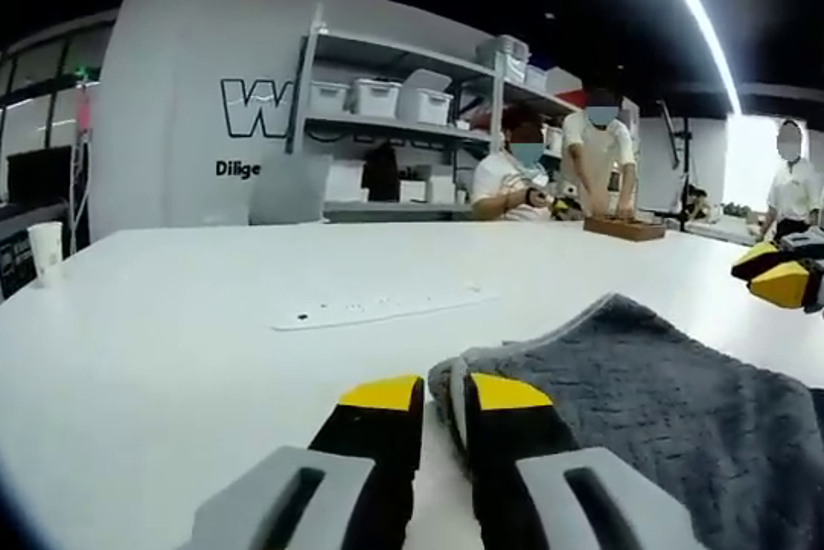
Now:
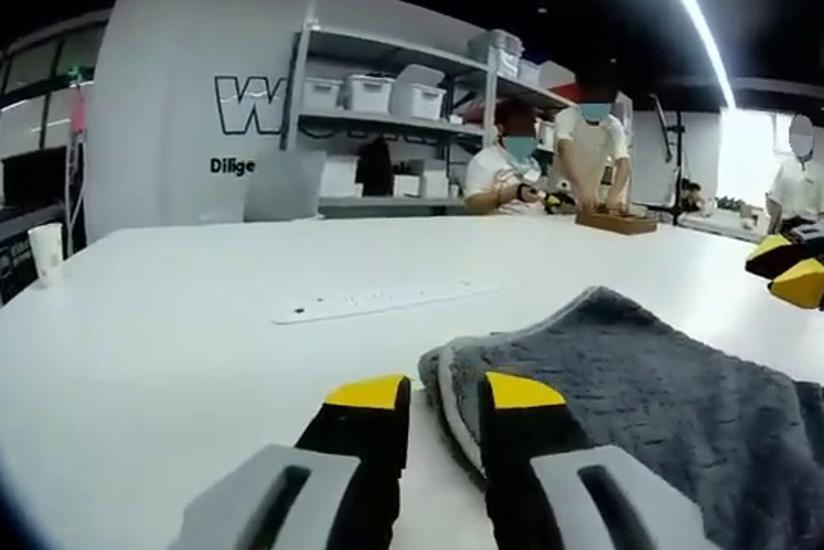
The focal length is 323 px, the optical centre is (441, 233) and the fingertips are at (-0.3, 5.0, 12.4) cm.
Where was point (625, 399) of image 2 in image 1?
[645, 412]
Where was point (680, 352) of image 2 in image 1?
[696, 361]
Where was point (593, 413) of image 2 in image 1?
[611, 427]
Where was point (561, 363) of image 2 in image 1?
[577, 374]
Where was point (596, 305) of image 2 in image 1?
[611, 313]
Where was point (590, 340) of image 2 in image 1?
[605, 349]
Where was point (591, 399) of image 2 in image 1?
[610, 413]
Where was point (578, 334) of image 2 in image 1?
[593, 343]
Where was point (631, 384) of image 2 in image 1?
[650, 396]
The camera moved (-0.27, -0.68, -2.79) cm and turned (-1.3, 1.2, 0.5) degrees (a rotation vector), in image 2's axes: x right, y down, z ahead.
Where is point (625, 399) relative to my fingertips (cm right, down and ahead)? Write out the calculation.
In image 1: (645, 412)
Lens distortion: too large to triangulate
Estimated depth ≈ 16.8 cm
Right of the camera ≈ 12.2 cm
Down from the camera ≈ 11.1 cm
From the fingertips = (right, down, depth) - fingertips = (12.2, 11.1, 16.8) - (-0.3, 5.0, 12.4) = (12.5, 6.1, 4.4) cm
Between the fingers? no
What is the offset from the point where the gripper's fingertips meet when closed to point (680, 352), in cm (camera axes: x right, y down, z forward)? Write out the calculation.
In image 1: (696, 361)
Lens distortion: too large to triangulate
Estimated depth ≈ 21.8 cm
Right of the camera ≈ 21.6 cm
Down from the camera ≈ 10.8 cm
From the fingertips = (right, down, depth) - fingertips = (21.6, 10.8, 21.8) - (-0.3, 5.0, 12.4) = (21.9, 5.8, 9.4) cm
Between the fingers? no
